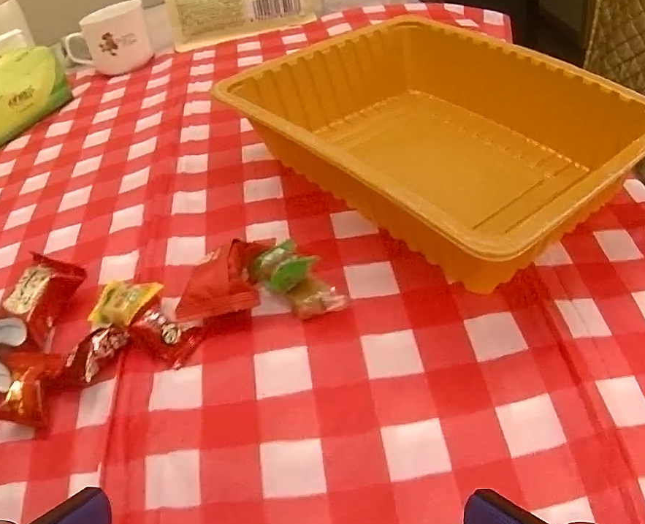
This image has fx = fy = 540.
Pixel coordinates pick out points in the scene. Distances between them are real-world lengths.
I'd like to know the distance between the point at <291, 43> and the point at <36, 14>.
Roughly 0.99 m.
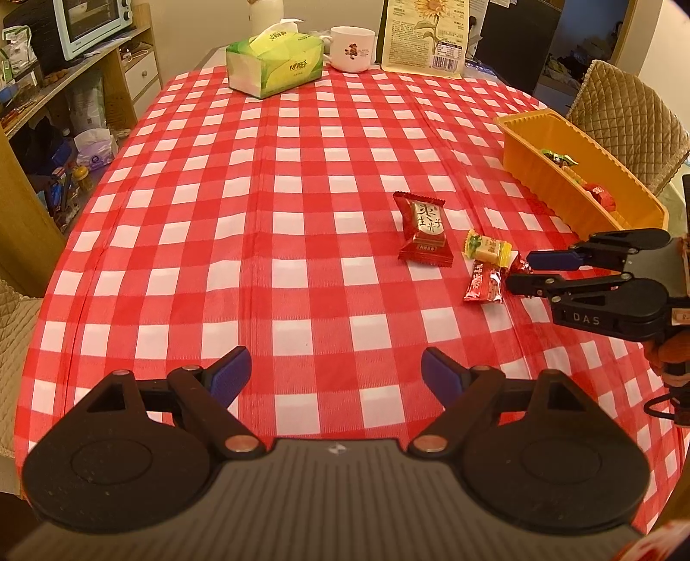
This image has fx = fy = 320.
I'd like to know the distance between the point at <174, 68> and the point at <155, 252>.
Roughly 1.29 m.
